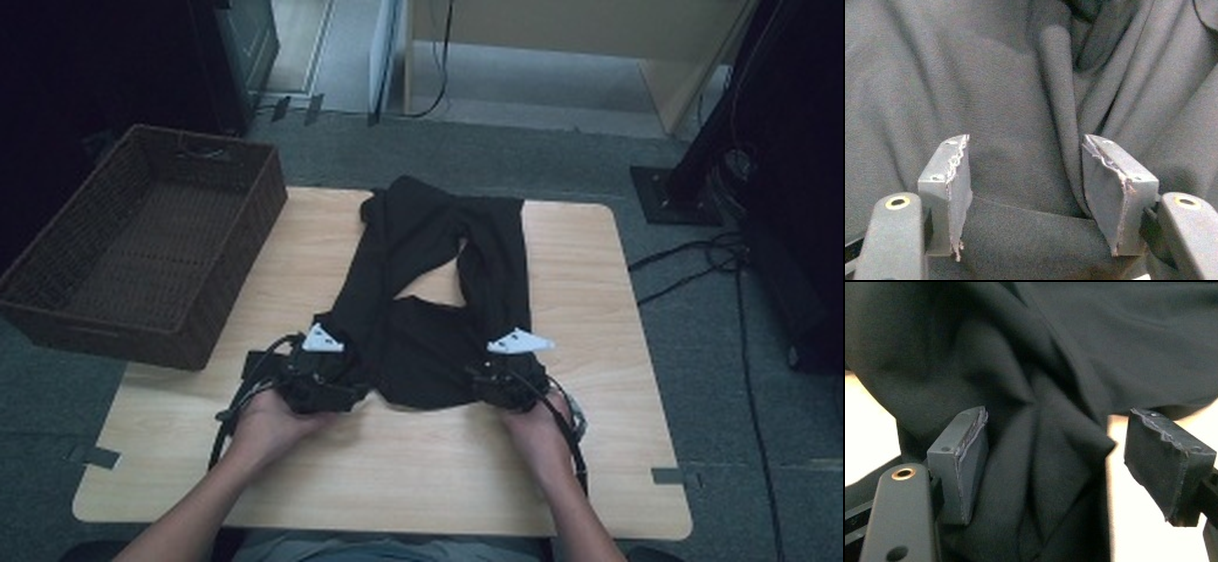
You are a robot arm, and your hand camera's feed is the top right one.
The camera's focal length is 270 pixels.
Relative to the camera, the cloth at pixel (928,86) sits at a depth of 0.144 metres.
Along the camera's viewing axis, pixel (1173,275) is 0.063 metres out.
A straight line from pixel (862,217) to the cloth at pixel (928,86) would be 0.075 metres long.
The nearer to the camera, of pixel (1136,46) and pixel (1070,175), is pixel (1070,175).
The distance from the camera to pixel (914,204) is 0.063 metres.
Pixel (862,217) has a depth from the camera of 0.111 metres.
